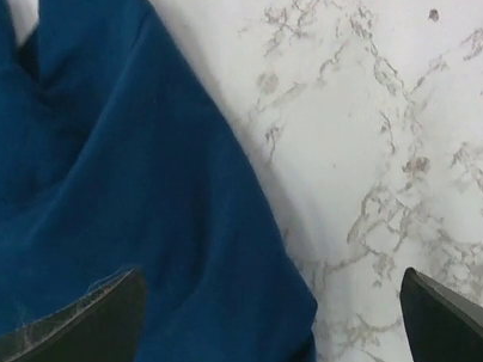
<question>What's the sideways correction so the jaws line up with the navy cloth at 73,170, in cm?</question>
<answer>10.1 cm to the left.</answer>
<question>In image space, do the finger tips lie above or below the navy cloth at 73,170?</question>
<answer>Below.</answer>
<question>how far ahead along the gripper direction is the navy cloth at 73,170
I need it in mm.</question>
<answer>92 mm.</answer>
